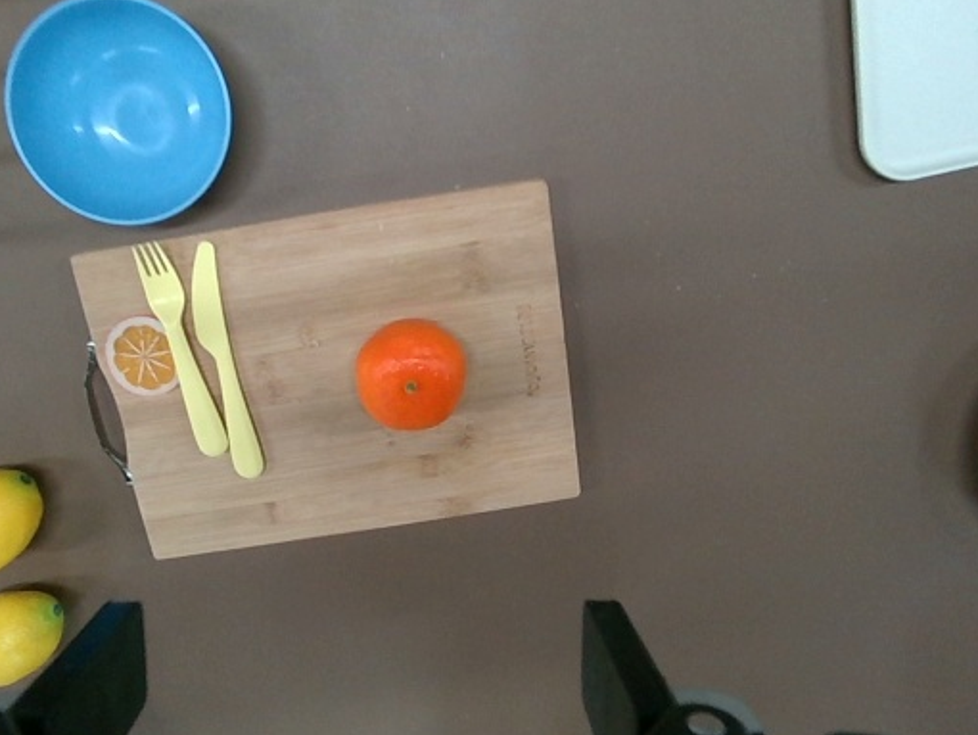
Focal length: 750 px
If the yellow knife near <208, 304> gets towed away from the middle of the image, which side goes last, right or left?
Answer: right
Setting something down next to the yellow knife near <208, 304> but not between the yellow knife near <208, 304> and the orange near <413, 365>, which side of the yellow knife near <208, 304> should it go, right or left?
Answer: left
